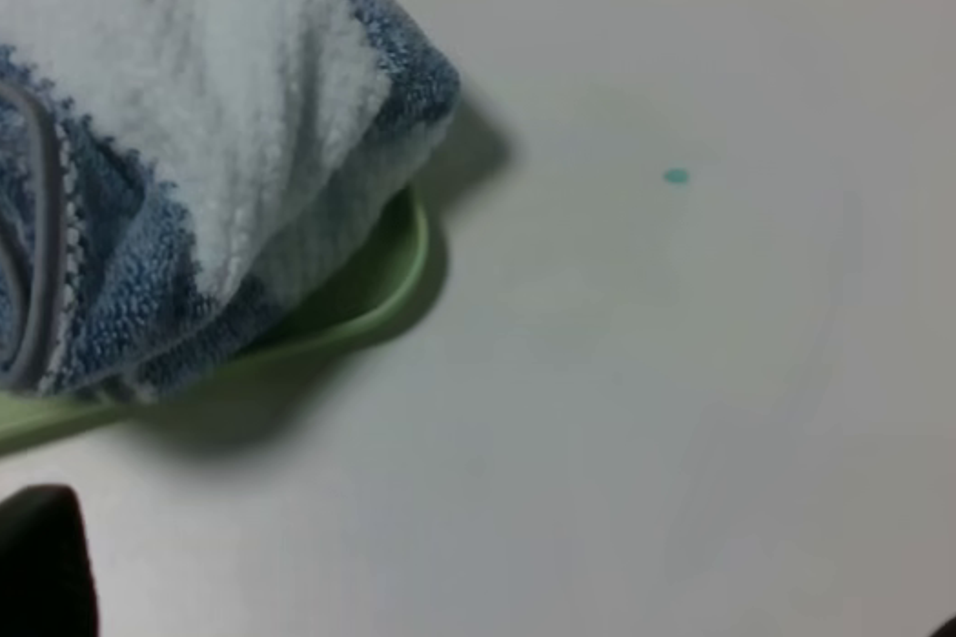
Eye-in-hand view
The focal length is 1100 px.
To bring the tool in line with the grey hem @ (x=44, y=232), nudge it left.
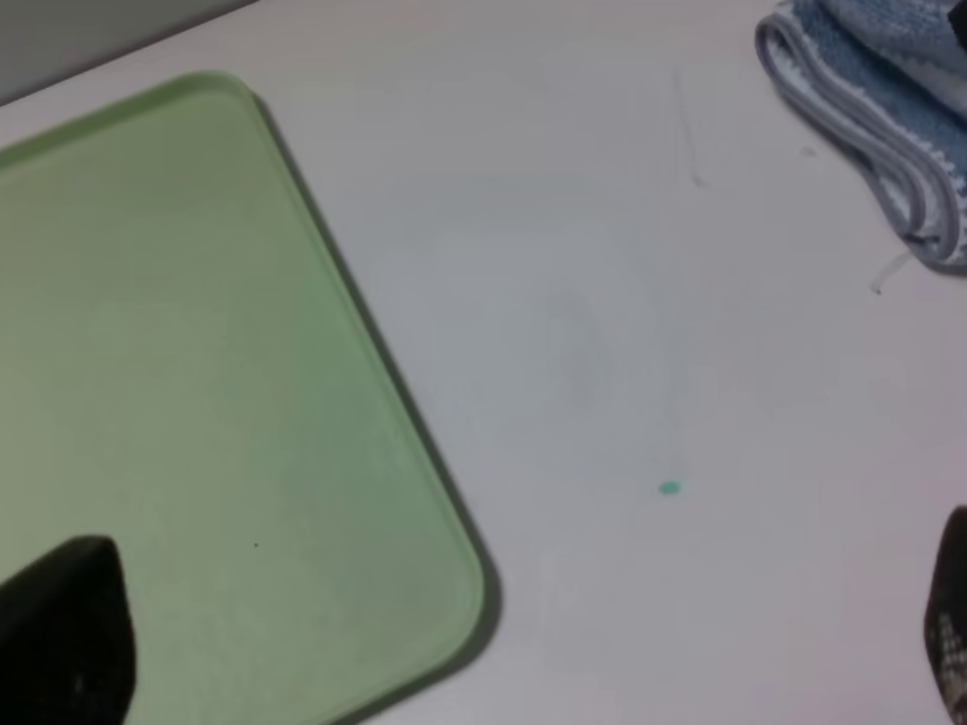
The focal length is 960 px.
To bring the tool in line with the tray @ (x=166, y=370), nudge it left.
